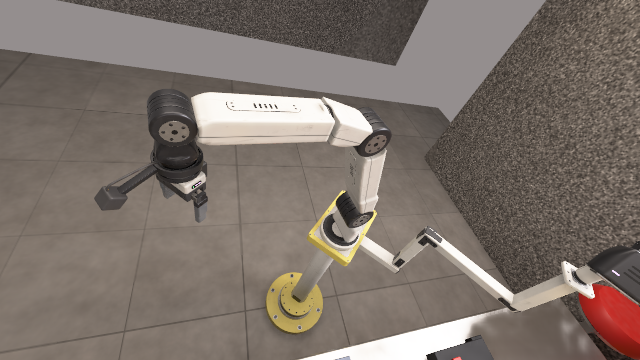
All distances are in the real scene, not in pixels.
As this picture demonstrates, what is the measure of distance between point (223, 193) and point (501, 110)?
2.48 meters

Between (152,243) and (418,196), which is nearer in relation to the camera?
(152,243)

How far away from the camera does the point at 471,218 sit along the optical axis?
2.62 metres

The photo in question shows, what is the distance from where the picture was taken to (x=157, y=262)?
1621 mm

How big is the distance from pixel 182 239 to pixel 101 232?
463mm

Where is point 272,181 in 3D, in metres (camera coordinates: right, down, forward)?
(-0.412, 0.013, 2.304)

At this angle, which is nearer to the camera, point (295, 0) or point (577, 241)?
point (577, 241)

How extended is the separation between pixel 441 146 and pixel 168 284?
9.292ft

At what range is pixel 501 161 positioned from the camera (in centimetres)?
234.2

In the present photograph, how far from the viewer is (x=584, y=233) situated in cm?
181.2

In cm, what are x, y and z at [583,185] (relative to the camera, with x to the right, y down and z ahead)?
(180.6, 3.8, 181.9)

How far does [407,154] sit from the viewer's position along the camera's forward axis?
10.411ft

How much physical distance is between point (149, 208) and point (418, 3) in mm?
4767

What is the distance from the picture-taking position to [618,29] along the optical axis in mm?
1663

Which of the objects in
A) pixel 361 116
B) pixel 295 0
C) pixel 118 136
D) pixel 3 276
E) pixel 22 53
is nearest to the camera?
pixel 361 116

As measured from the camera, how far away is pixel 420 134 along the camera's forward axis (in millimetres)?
3581

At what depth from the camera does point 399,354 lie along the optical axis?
2.841 ft

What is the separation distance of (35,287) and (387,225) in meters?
2.29

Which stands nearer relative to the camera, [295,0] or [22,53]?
[22,53]

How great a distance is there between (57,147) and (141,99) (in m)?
0.81

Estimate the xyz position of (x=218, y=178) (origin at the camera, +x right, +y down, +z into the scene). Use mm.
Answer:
(-827, -12, 2163)

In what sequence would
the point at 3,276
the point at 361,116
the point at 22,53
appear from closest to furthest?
1. the point at 361,116
2. the point at 3,276
3. the point at 22,53

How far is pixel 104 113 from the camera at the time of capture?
227.5 centimetres
